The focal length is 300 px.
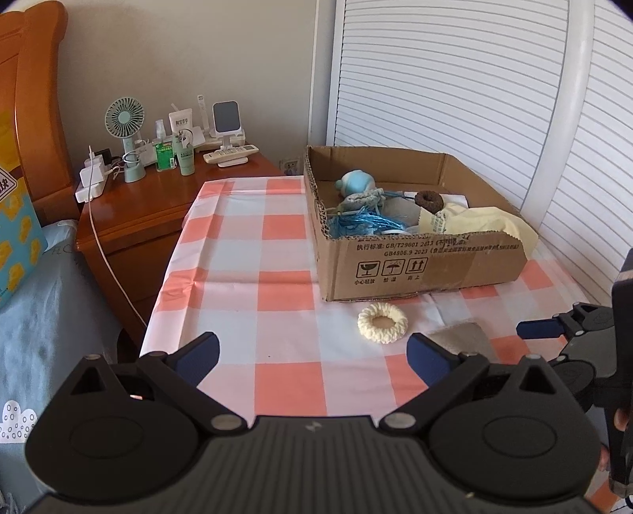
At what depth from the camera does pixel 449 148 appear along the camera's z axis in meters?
0.602

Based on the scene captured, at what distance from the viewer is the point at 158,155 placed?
23.79 inches

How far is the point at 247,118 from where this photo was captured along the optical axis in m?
0.862

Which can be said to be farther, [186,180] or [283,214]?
[186,180]

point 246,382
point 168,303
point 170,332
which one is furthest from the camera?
point 168,303

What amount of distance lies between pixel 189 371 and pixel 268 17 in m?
0.980

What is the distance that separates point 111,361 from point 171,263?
13.99 inches

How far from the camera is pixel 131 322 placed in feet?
1.926

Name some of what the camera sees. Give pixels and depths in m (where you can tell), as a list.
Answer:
- checkered counter (245, 253): 0.332 m
- cream knitted ring (383, 323)
- cardboard box (427, 261): 0.260 m

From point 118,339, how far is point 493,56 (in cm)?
107.5

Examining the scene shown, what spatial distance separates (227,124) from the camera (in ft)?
2.060

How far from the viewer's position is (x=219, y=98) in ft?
2.531

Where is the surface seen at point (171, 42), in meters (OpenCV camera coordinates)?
(-0.399, -0.622, 0.581)

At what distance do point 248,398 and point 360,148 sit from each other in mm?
377

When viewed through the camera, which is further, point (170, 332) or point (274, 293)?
point (274, 293)

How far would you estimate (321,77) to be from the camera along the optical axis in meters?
0.867

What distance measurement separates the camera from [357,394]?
0.704 ft

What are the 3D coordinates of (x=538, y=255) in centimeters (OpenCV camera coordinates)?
(34.6, -1.4, 35.9)
